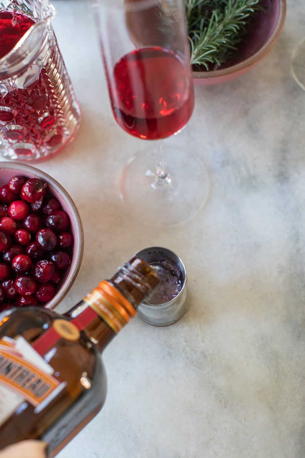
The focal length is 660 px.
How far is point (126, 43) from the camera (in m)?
0.46
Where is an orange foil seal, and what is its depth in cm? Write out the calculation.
Pixel: (107, 309)
Edges: (89, 292), (124, 325)
Size in the image = √((124 - 89)² + (325 - 292)²) = 48 px
Actual size ≈ 2.9 cm
Distance from the camera = focal length × actual size / size in the image = 660 × 2.9 / 48 = 39.9 cm
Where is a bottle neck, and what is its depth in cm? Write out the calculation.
Pixel: (113, 302)
Edges: (84, 331), (149, 266)
Size in the image = √((149 - 84)² + (331 - 266)²) = 92 px
Actual size ≈ 5.7 cm
Distance from the camera = focal length × actual size / size in the image = 660 × 5.7 / 92 = 40.9 cm
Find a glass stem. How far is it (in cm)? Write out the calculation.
Pixel: (161, 166)
Edges: (158, 140), (163, 185)
Size in the image = √((163 - 158)² + (185 - 140)²) = 45 px
Actual size ≈ 3.9 cm
Distance from the camera = focal length × actual size / size in the image = 660 × 3.9 / 45 = 57.2 cm
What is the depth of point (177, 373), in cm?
51.5
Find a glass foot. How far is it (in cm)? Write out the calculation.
Pixel: (165, 191)
Edges: (120, 191), (208, 184)
Size in the image = √((208 - 120)² + (191 - 184)²) = 88 px
Actual size ≈ 7.8 cm
Distance from the camera = focal length × actual size / size in the image = 660 × 7.8 / 88 = 58.5 cm
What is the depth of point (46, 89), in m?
0.52
